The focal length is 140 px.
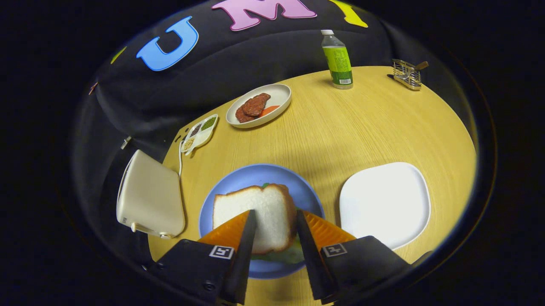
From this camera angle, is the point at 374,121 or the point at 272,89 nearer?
the point at 374,121

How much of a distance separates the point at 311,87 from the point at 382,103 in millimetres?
217

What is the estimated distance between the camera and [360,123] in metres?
0.222

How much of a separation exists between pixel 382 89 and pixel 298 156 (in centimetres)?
32.7

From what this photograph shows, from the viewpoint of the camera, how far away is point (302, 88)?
37.2 cm

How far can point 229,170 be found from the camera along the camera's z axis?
27.6 centimetres

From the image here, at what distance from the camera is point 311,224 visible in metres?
0.111

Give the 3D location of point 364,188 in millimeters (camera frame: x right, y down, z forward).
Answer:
(115, 45, 153)

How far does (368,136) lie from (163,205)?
1.340ft

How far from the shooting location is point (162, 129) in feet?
2.109

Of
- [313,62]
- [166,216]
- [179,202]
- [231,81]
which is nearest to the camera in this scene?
[166,216]

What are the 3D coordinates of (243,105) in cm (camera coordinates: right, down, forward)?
(-9.6, -17.9, 37.3)

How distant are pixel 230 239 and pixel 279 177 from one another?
5.22 inches

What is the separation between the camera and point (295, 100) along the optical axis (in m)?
0.342

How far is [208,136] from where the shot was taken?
376 mm

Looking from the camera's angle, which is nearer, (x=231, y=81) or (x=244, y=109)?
(x=244, y=109)

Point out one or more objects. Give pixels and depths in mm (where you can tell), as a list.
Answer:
- bread slice (255, 208)
- small divided condiment dish (200, 132): 416 mm
- blue plate (260, 174): 223 mm
- wire rack (407, 74)
- green-labelled bottle (337, 59)
- white square tray (385, 199): 130 mm

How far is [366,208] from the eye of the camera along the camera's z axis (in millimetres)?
137
